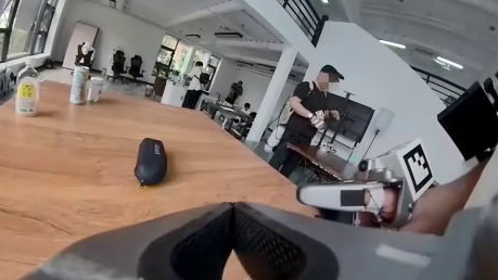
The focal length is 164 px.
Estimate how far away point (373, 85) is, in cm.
247.2
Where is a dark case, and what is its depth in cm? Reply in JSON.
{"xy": [152, 161], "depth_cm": 31.5}
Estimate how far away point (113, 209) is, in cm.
20.4
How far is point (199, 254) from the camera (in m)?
0.068
